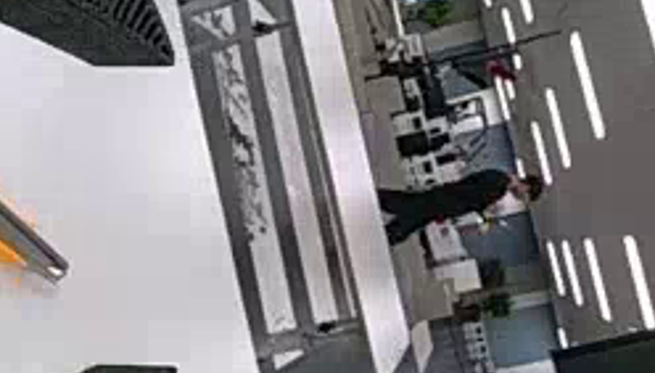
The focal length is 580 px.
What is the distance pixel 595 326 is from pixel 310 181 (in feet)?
23.712

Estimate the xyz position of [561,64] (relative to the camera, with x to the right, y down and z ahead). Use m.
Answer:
(3.165, -1.644, 7.560)

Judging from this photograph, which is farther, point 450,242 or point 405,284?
point 450,242

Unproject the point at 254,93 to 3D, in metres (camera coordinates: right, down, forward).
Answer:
(-0.406, -0.528, 3.371)

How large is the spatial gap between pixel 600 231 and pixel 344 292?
4.982m

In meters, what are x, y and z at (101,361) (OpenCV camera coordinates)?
(-0.164, 0.128, 0.428)

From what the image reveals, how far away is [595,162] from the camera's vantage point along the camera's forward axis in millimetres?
7036

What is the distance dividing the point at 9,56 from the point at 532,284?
44.125ft

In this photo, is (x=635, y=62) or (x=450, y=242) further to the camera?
(x=450, y=242)

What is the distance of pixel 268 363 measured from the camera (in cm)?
258.5

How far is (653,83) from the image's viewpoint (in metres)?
4.477

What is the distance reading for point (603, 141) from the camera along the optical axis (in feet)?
21.095

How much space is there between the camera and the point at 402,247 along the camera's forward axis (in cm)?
740.6

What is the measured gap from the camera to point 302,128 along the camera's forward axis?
416.4cm

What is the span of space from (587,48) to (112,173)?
669.7 cm

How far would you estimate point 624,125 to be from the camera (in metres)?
5.525

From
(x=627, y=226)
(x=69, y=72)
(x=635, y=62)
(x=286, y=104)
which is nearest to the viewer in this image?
(x=69, y=72)

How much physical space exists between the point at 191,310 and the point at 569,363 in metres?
1.389

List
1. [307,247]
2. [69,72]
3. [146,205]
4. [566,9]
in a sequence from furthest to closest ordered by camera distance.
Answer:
[566,9] > [307,247] > [146,205] > [69,72]

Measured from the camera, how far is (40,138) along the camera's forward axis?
433mm

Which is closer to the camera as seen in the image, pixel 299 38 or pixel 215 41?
pixel 299 38

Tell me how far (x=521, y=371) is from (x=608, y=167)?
799.7 centimetres

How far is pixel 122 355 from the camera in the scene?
1.487 feet
